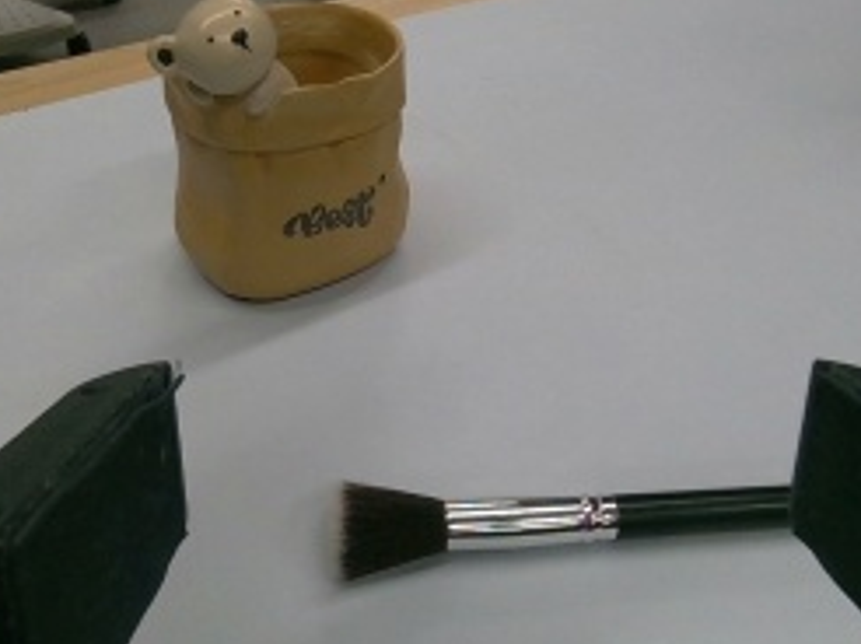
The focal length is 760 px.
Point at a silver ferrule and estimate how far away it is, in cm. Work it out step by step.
Position in the image: (519, 523)
Edge pixels: (449, 523), (617, 523)
Size in pixels = 617 - 449 = 168 px
True size ≈ 4.5 cm
Distance from the camera = focal length * true size / size in pixels = 760 * 4.5 / 168 = 20.4 cm
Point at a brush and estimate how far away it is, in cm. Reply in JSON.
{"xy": [407, 526], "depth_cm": 19.6}
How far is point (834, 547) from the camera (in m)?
0.088
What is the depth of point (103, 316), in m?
0.265
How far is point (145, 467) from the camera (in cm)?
8.5
